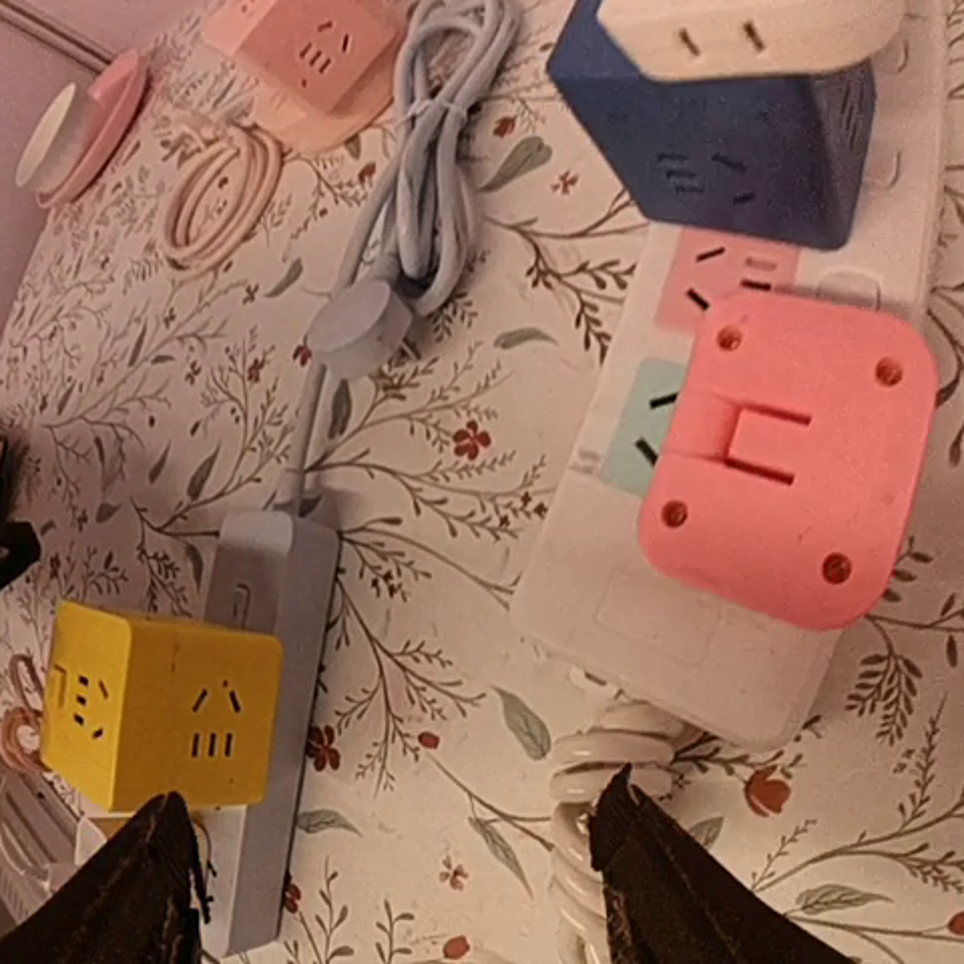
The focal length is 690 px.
Scanning this photo from bottom to top, which of the blue cube socket or the pink adapter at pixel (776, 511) do you reach last?
=> the blue cube socket
Hit the blue cube socket from its left side, as seen in the image: would it move toward the picture's middle?
=> no
If y counts upward from the bottom of the image, does min(y of the white power strip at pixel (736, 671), y of the blue cube socket) equal the y of the white power strip?
=> yes
Would rotating the camera to the right push the pink adapter further from the centre of view?
=> no
If the gripper moved a little to the right in this view, would it get closer to the blue cube socket?
=> yes
If I poke the white plug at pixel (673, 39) on its right side, will it slide toward the centre of the photo?
=> yes
